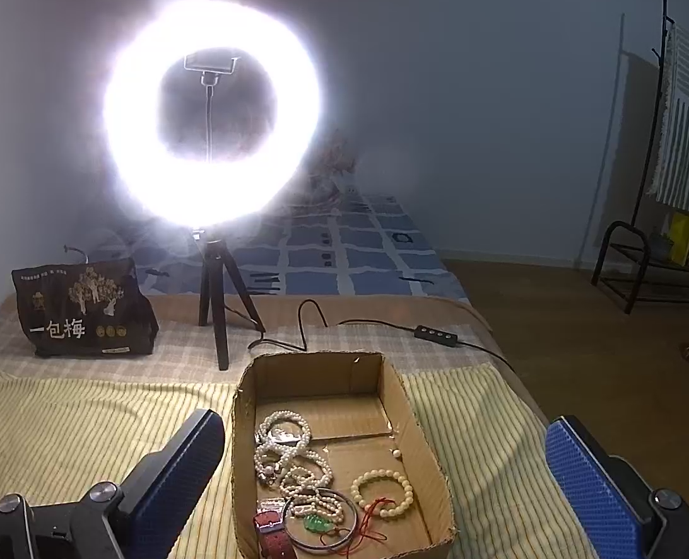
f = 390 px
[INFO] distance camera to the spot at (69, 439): 14.1 inches
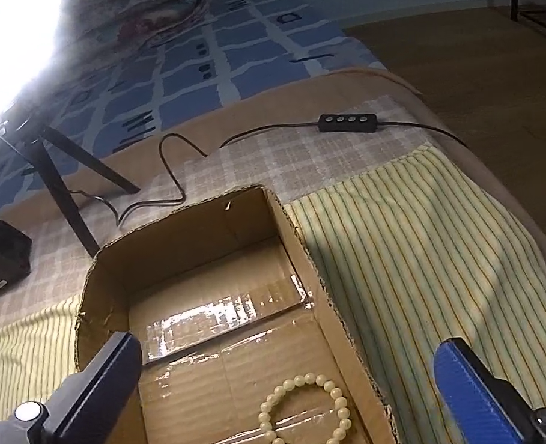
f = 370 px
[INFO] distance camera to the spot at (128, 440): 8.6 inches
